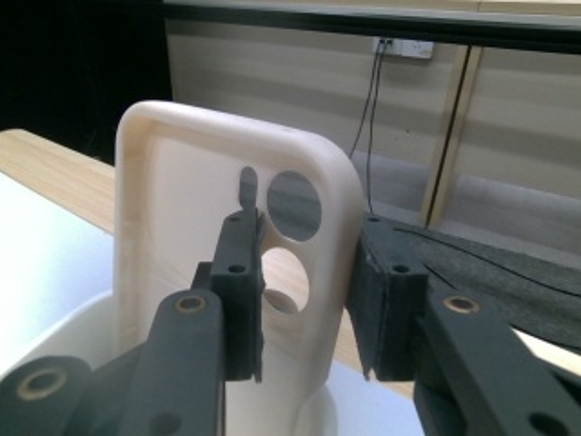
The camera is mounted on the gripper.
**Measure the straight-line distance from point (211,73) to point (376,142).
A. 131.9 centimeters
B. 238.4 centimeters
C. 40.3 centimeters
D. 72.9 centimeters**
D

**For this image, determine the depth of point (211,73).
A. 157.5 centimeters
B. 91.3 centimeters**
A

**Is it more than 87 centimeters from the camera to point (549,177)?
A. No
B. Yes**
B

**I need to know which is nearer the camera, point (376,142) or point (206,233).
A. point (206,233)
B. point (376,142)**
A

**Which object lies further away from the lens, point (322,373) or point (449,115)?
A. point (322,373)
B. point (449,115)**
B

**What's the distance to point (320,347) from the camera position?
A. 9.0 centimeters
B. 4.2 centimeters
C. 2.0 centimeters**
A

